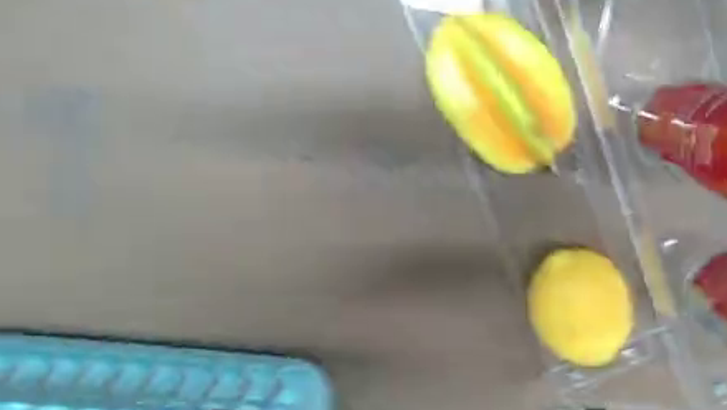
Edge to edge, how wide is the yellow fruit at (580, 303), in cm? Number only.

7.2

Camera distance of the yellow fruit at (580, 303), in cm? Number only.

39.8

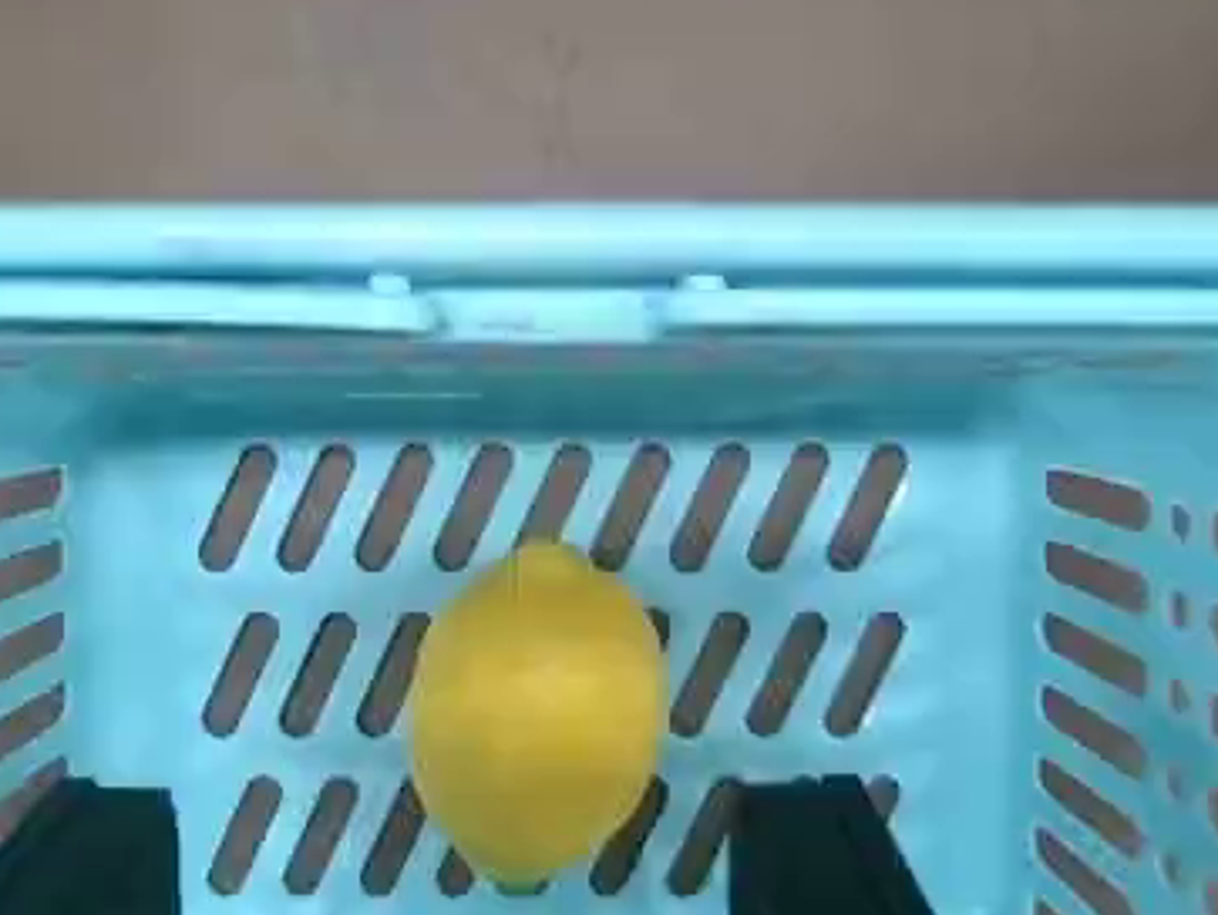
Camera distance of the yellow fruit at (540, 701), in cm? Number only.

30.6

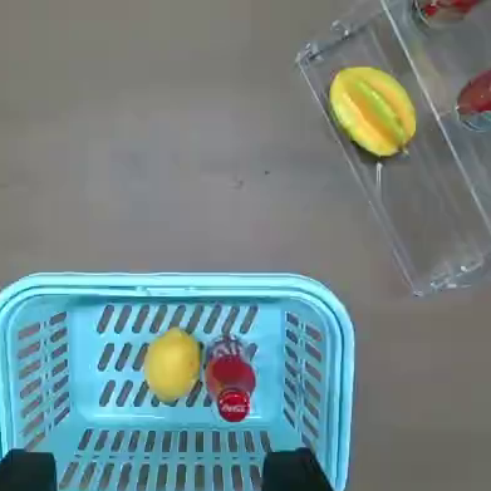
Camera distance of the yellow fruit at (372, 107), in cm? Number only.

49.5

